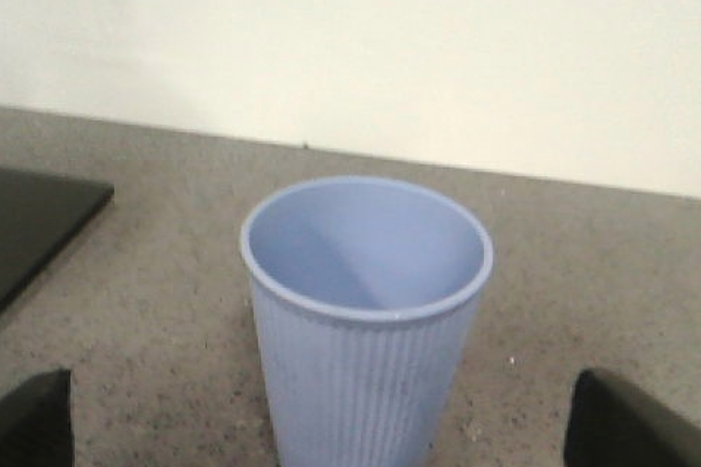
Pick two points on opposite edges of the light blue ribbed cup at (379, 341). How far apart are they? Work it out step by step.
Actual size ~ 6.9 cm
Opposite edges: (262, 362), (470, 325)
Size in pixels = sqrt((470 - 262)**2 + (362 - 325)**2) = 211 px
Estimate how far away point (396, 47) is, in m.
0.474
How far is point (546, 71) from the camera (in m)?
0.461
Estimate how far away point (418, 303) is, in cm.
27.0
